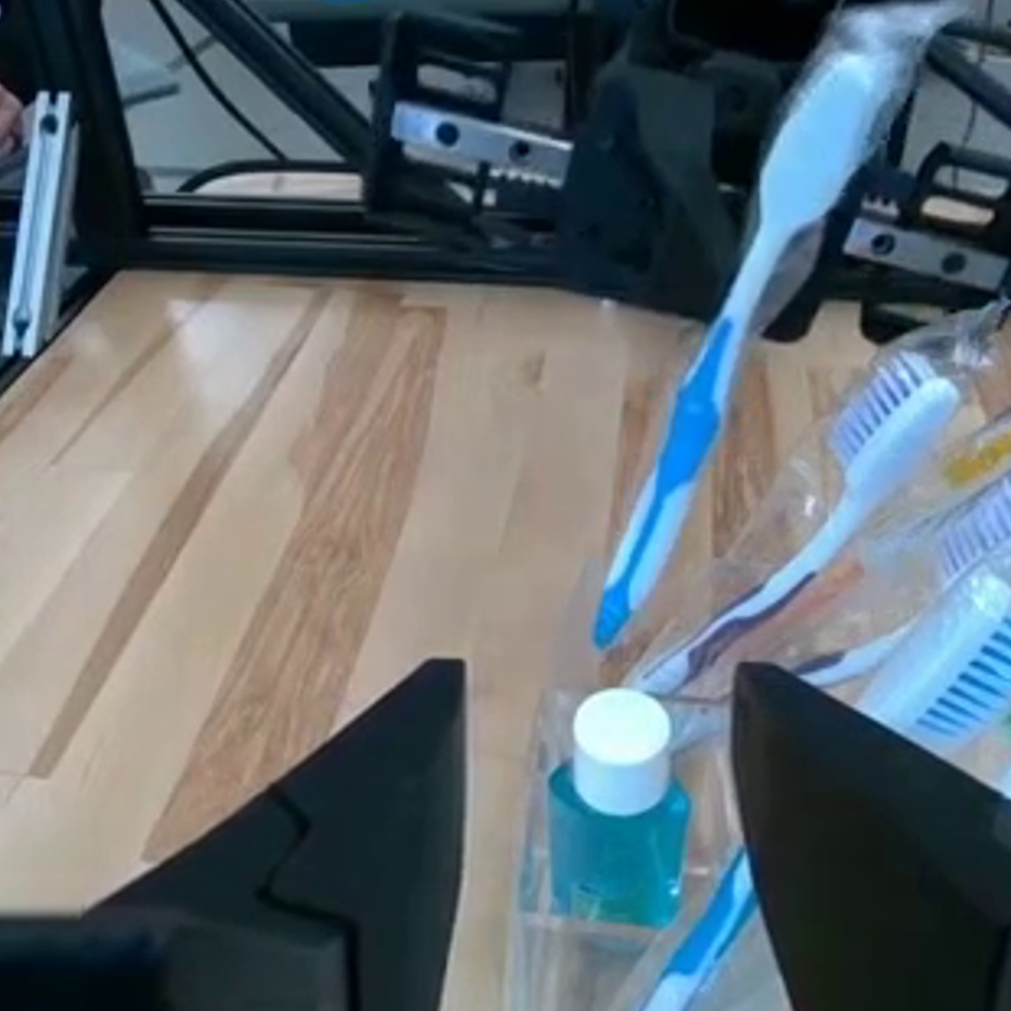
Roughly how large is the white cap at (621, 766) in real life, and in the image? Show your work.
Real size ≈ 2.8 cm
Opposite edges: (621, 689), (621, 813)
Size in pixels = 813 − 689 = 124 px
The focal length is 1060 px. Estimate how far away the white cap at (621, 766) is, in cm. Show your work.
Depth = focal length × real size / size in pixels = 1060 × 2.8 / 124 = 23.9 cm
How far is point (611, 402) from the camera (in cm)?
51.9
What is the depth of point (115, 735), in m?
0.364
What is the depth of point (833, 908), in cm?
7.9
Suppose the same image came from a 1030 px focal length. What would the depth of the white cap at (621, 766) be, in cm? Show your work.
Depth = focal length × real size / size in pixels = 1030 × 2.8 / 124 = 23.3 cm
